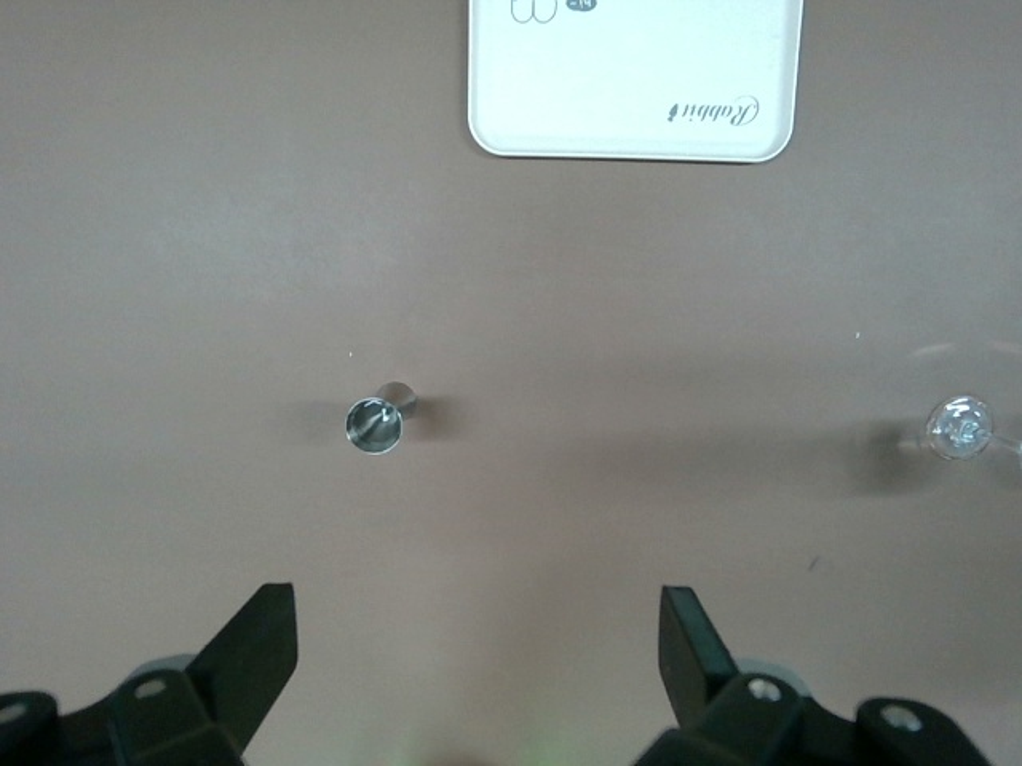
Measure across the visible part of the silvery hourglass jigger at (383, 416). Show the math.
Real span ≈ 4.2 cm
Edge pixels: (357, 403), (402, 427)
Span in the image = √((402 − 357)² + (427 − 403)²) = 51 px
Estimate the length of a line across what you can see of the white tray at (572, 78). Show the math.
Real span ≈ 31.0 cm
Edge pixels: (468, 81), (796, 81)
Span in the image = 796 − 468 = 328 px
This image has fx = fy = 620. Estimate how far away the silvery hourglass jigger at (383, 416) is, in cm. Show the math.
Depth = focal length × real span / span in the image = 620 × 4.2 / 51 = 51.1 cm
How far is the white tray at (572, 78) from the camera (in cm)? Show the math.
Depth = focal length × real span / span in the image = 620 × 31.0 / 328 = 58.6 cm
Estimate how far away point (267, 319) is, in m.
0.609
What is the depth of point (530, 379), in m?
0.625
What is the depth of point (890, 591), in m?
0.672
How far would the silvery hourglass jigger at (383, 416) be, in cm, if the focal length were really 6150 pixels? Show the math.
Depth = focal length × real span / span in the image = 6150 × 4.2 / 51 = 506.5 cm
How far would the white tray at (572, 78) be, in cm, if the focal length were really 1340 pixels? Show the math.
Depth = focal length × real span / span in the image = 1340 × 31.0 / 328 = 126.6 cm
